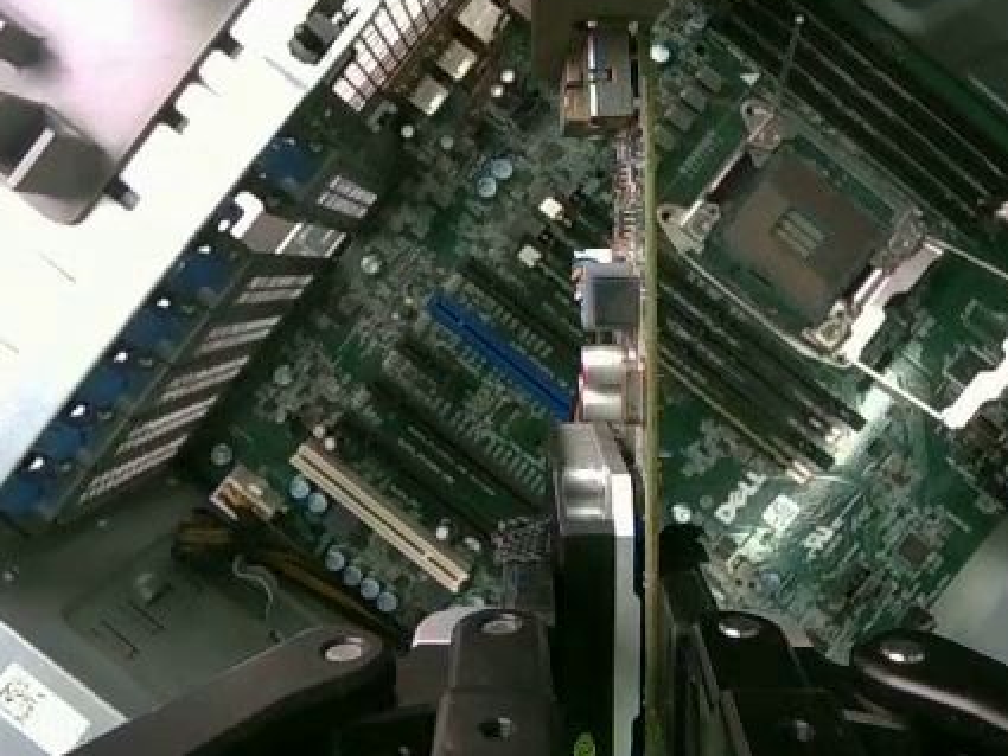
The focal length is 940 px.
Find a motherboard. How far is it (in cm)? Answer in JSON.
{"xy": [890, 337], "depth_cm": 38.7}
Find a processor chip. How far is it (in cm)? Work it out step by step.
Location: (795, 231)
Edges: (747, 193), (853, 280)
Apparent size = √((853 − 747)² + (280 − 193)²) = 137 px
Physical size ≈ 5.7 cm
Depth = focal length × physical size / apparent size = 940 × 5.7 / 137 = 39.1 cm
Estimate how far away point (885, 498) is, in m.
0.388
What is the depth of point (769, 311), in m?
0.386
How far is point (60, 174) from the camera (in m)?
0.381
